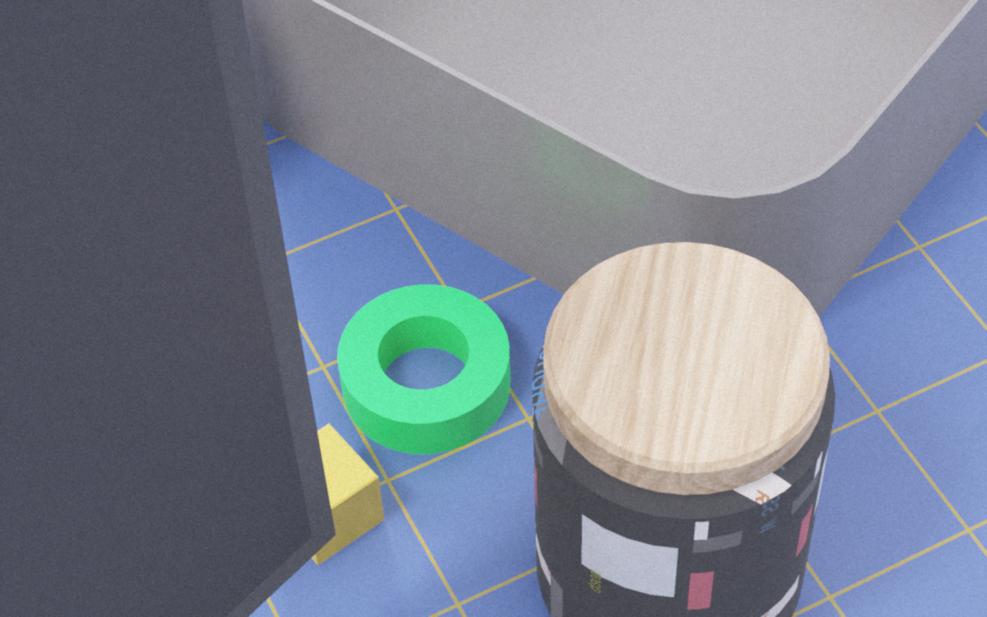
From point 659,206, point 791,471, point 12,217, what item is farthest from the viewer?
point 659,206

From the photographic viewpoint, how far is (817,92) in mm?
790

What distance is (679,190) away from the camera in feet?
2.136

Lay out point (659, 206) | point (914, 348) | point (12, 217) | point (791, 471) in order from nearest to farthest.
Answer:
1. point (12, 217)
2. point (791, 471)
3. point (659, 206)
4. point (914, 348)

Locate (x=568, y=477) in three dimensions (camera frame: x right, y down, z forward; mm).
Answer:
(21, 48, 568)

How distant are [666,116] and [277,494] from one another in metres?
0.294

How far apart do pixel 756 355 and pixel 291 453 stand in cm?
13.3

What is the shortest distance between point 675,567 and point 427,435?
0.447 ft

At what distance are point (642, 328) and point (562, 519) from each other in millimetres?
63

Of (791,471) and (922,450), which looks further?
(922,450)

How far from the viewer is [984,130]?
779mm

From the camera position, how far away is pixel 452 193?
2.420ft

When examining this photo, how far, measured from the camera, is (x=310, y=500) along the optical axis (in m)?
0.569

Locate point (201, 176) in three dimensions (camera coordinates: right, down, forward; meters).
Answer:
(-0.064, -0.029, 0.443)

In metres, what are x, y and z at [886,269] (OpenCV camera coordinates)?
(0.145, -0.014, 0.739)

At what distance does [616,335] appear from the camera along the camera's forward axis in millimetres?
569

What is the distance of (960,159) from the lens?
0.771 meters

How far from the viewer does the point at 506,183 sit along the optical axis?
0.710m

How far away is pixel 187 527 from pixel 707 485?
0.462 feet

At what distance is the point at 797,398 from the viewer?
554 millimetres

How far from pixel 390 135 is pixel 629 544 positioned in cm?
22.4

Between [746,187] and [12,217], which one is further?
[746,187]
